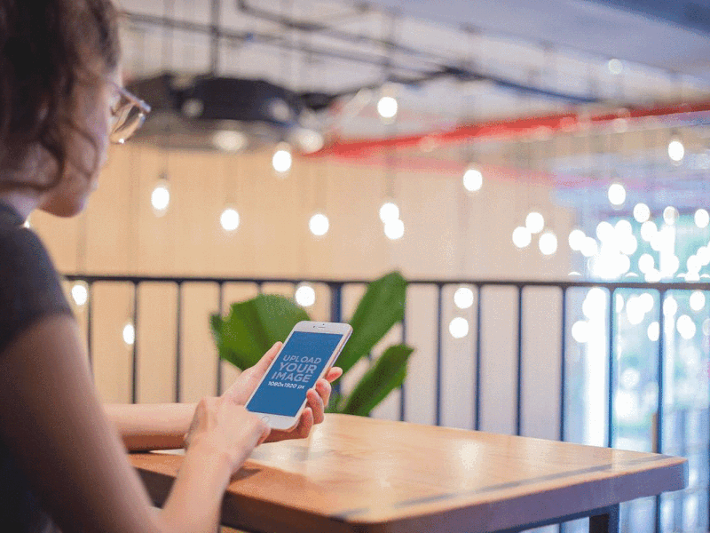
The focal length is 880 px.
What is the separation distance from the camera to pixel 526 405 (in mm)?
11930

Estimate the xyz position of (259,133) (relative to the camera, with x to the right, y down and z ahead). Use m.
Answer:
(-0.40, -0.56, 3.72)

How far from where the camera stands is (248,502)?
99cm

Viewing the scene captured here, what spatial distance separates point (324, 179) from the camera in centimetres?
986

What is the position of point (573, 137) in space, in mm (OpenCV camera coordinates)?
(2603, -1537, 10469)

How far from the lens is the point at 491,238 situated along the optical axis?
11500 mm

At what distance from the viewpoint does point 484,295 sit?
37.2ft

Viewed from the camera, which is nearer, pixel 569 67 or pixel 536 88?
pixel 536 88

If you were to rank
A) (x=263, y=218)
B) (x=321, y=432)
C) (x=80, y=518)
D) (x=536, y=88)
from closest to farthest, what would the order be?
1. (x=80, y=518)
2. (x=321, y=432)
3. (x=536, y=88)
4. (x=263, y=218)

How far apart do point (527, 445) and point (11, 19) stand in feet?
3.00

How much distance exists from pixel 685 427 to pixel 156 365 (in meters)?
5.84

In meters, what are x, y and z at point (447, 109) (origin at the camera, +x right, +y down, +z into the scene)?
(1.01, -1.70, 9.55)

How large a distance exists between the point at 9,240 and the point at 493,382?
11.1 metres

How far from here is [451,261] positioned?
11.1 metres

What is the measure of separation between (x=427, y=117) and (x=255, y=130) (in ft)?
21.0

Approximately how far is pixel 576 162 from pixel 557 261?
5.53 ft

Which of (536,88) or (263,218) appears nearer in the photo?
(536,88)

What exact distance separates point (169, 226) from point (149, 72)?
5.02 ft

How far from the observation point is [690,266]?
1207 centimetres

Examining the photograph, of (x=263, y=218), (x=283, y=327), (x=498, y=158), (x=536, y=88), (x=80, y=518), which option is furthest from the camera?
(x=498, y=158)

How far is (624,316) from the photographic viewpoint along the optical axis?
12.3 m

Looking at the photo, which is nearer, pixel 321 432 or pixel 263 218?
pixel 321 432

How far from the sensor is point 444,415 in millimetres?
10969
